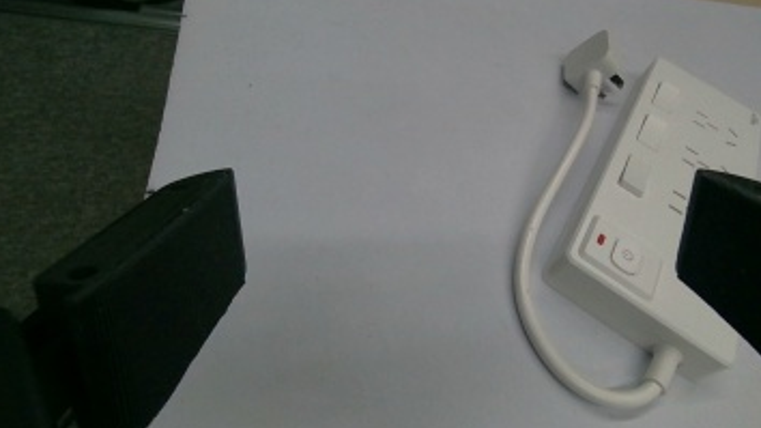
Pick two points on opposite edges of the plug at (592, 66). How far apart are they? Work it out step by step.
Actual size ≈ 3.3 cm
Edge pixels: (564, 77), (613, 59)
Size in the image = √((613 − 564)² + (77 − 59)²) = 52 px
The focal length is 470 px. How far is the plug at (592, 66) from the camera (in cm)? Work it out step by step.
Depth = focal length × actual size / size in the image = 470 × 3.3 / 52 = 29.8 cm
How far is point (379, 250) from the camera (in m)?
0.22
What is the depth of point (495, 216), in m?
0.25
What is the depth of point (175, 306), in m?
0.07
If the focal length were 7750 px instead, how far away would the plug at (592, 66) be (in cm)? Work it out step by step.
Depth = focal length × actual size / size in the image = 7750 × 3.3 / 52 = 491.8 cm
